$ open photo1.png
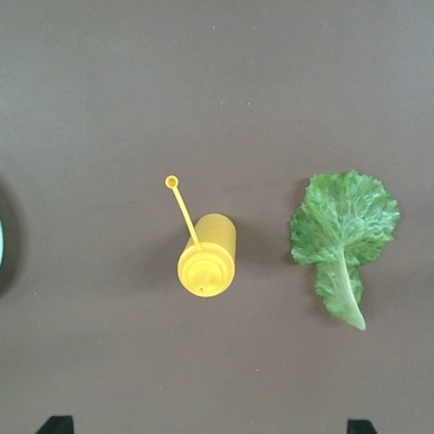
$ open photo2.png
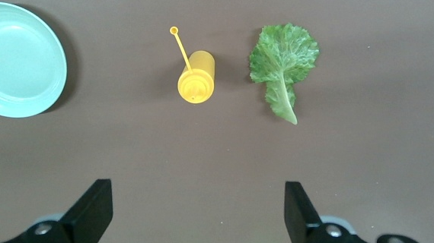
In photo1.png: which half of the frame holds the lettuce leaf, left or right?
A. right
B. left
A
